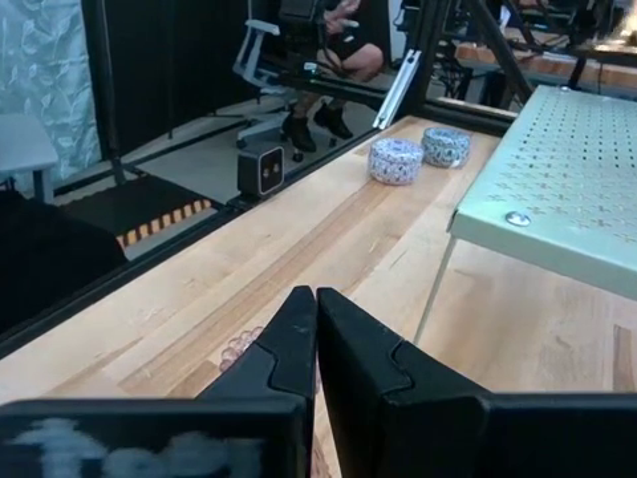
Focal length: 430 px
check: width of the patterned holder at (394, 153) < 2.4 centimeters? no
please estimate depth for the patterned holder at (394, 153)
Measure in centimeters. 49.2
